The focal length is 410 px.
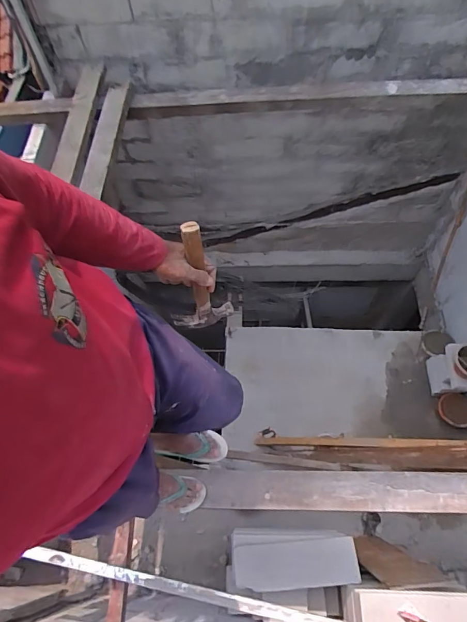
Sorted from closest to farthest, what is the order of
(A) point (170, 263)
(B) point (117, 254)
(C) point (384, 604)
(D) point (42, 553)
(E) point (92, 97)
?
(B) point (117, 254), (A) point (170, 263), (D) point (42, 553), (C) point (384, 604), (E) point (92, 97)

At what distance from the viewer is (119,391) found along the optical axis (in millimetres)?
400

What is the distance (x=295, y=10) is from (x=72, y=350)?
264.2cm

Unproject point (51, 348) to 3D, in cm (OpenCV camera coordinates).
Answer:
(-12.0, 2.5, 27.2)

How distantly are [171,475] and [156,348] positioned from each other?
82.9 cm

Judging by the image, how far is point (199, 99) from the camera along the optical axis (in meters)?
2.280

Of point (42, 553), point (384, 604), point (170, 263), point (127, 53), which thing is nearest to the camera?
point (170, 263)

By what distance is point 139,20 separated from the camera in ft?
7.506

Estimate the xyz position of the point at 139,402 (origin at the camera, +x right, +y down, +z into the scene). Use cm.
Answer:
(-10.7, 10.4, 46.9)

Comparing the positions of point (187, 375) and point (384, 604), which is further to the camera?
point (384, 604)

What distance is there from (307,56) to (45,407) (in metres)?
2.795

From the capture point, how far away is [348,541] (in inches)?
81.44

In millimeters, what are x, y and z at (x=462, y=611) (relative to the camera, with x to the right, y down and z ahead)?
(927, 1222, 1670)

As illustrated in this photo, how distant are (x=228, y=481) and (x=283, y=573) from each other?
3.103 feet

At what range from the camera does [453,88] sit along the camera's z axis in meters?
2.215

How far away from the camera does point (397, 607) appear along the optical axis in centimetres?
174.7

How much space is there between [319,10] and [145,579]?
277.1 cm

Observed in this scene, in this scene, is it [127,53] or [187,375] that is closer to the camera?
[187,375]

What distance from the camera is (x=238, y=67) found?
247.8 cm

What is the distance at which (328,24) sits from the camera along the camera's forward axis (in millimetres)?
2345

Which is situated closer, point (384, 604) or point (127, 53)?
point (384, 604)

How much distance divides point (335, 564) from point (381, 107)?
2475 millimetres

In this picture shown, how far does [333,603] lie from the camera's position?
1929mm
